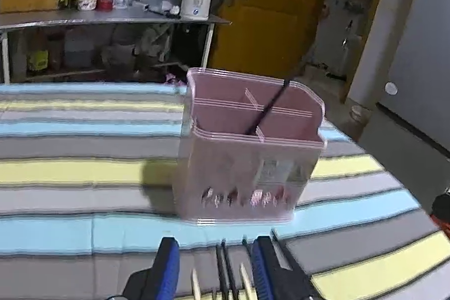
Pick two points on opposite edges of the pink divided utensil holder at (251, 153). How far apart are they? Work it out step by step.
Actual size ≈ 17.1 cm
Edge pixels: (245, 221), (260, 76)
Size in pixels = √((260 - 245)² + (221 - 76)²) = 146 px
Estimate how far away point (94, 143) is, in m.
0.41
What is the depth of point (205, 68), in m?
1.58
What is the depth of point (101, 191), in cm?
33.8
